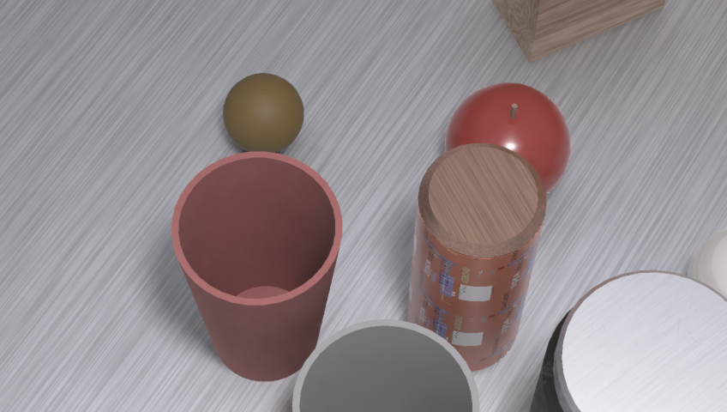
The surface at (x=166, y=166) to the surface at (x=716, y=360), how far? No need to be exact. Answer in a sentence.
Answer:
Measured in 3D, the distance from the surface at (x=166, y=166) to the surface at (x=716, y=360) is 321 mm.
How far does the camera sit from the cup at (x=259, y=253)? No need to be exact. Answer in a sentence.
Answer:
Relative to the camera, the cup at (x=259, y=253) sits at a depth of 850 mm.
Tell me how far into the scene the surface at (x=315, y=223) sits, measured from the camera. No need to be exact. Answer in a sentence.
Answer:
The surface at (x=315, y=223) sits 806 mm from the camera.
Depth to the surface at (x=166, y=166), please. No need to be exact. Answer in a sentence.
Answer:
The surface at (x=166, y=166) appears at a camera distance of 909 mm.
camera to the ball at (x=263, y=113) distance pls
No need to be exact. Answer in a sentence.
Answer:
The ball at (x=263, y=113) has a depth from the camera of 880 mm.
